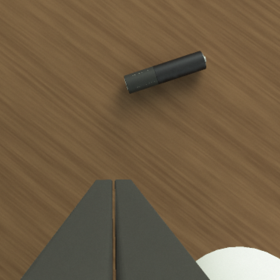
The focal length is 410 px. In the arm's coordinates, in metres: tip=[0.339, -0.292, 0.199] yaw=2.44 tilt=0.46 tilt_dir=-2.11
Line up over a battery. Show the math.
Battery: pixel (165, 71)
Where the gripper would land: (129, 163)
Gap right in the image ≈ 0.021 m
Gap up in the image ≈ 0.050 m
Image right, in the arm's axes = (cos(yaw), sin(yaw)) = (cos(2.44), sin(2.44)) = (-0.764, 0.645)
Image up, in the arm's axes = (-sin(yaw), cos(yaw)) = (-0.645, -0.764)
Move = gap right × image right + gap up × image up = 0.021 × (-0.764, 0.645) + 0.050 × (-0.645, -0.764) = (-0.048, -0.025) m
Target = tip + move = (0.339, -0.292) + (-0.048, -0.025) = (0.291, -0.317) m
Distance to move = √((-0.048)² + (-0.025)²) = 0.054 m
Lined up before moving (within 0.02 m)? 0.054 ≥ 0.02, so no
